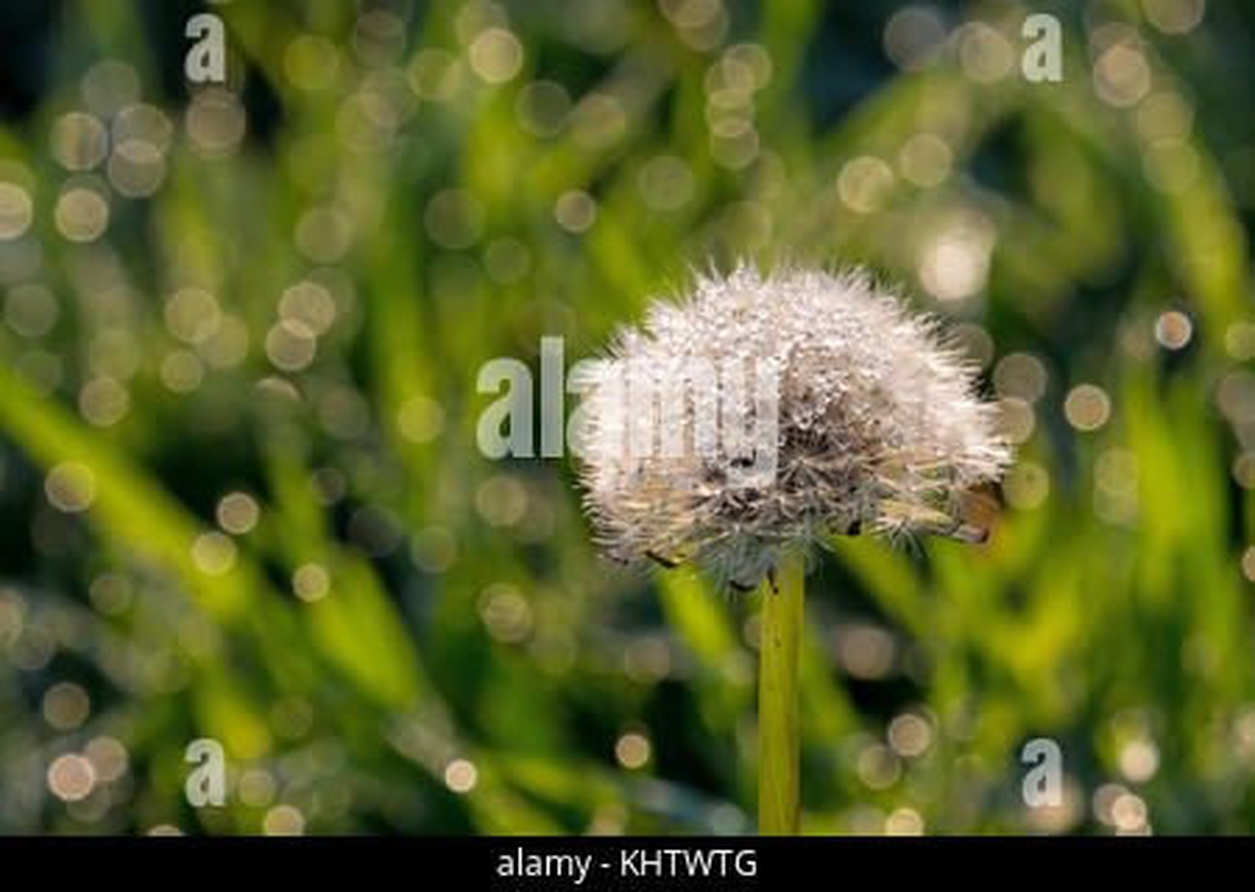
How far back from the lens is the dandelion seed?
(A) 264mm
(B) 126mm
(A)
Along the viewing direction, how far away is the green stem at (779, 698)?
(A) 125mm
(B) 262mm
(B)
If I'm looking through this camera, how far away is the point at (706, 383)?
(A) 265mm
(B) 168mm
(C) 418mm
(A)
For the log: distance between the green stem at (779, 698) and the dandelion seed at (812, 444)?
25mm
If I'm looking through this camera, how far away is the point at (930, 478)?
(A) 145mm
(B) 274mm
(B)
Camera distance of the point at (748, 408)?
(A) 122mm
(B) 264mm
(B)
Depth reading at the point at (648, 383)?
(A) 728mm
(B) 1195mm
(C) 270mm
(D) 443mm
(C)
If I drew a straight line from the point at (930, 478) to the point at (748, 408), how long would it be?
22mm
